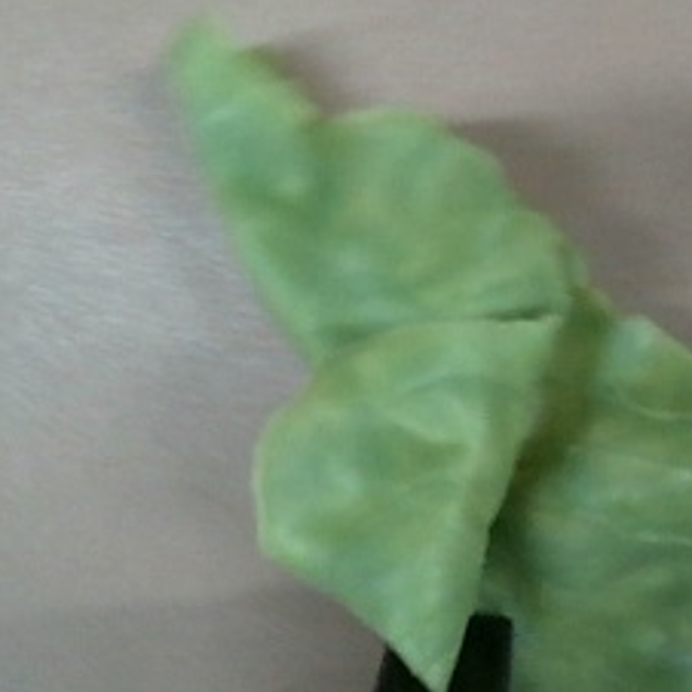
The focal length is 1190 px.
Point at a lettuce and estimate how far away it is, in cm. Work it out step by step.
Location: (497, 445)
Endpoints: (313, 582), (589, 283)
Apparent size = sqrt((589 - 313)^2 + (582 - 283)^2) = 407 px
Actual size: about 5.4 cm
Depth = focal length * actual size / apparent size = 1190 * 5.4 / 407 = 15.8 cm
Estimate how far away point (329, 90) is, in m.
0.18
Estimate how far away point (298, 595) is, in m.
0.18
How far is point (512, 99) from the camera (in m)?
0.18
